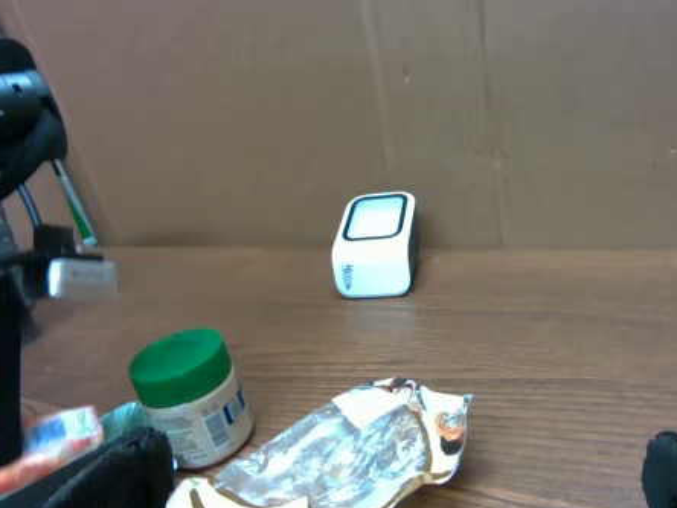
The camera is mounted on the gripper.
From what you can see on screen, is the white barcode scanner up or down from the green-lidded jar?

Up

To reach where the green-lidded jar sits, must the white barcode scanner move closer to the camera or farther from the camera?

Closer

Which way across the photo must the white barcode scanner be dragged so that it reaches the green-lidded jar? Answer right or left.

Left

